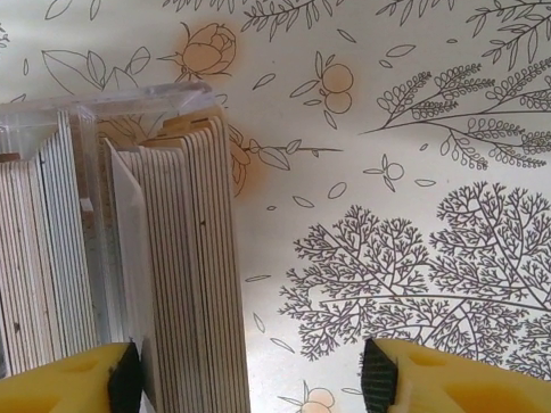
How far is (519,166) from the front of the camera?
15.1 cm

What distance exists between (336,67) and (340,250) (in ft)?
0.206

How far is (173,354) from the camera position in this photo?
0.089 m

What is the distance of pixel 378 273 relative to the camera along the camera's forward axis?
6.28 inches

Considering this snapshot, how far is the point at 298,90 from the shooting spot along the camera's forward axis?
150 millimetres

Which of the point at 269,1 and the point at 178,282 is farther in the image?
the point at 269,1

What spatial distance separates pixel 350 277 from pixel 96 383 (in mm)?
105

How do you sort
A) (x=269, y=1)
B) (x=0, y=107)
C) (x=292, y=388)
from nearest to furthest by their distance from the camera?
(x=0, y=107), (x=269, y=1), (x=292, y=388)

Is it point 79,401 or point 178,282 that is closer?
point 79,401

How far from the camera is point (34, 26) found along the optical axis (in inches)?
5.92

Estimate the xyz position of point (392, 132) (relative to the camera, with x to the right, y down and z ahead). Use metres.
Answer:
(0.039, -0.025, 0.151)

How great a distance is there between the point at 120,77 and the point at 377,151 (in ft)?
0.306

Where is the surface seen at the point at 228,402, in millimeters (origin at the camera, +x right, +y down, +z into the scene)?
(-10, 42, 96)

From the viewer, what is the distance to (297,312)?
0.163 metres

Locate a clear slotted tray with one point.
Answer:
[29,120]

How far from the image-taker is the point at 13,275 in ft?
0.354

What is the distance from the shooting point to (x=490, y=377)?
7.4 cm

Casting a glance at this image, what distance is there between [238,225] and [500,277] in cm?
9.2
